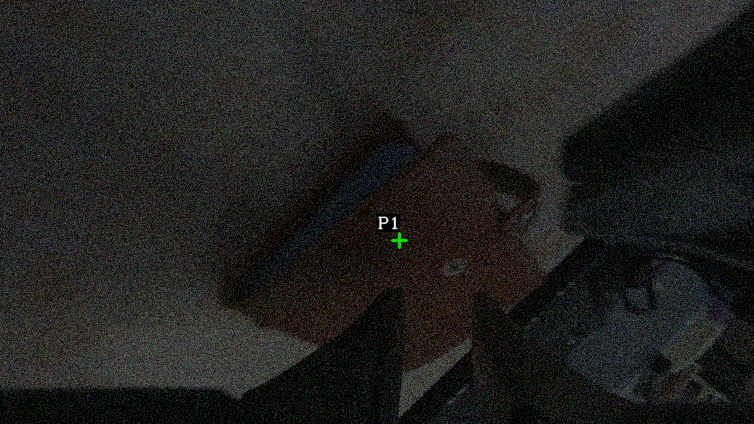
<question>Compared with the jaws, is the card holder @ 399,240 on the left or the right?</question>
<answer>left</answer>
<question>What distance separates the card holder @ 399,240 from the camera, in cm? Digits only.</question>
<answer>15.0</answer>
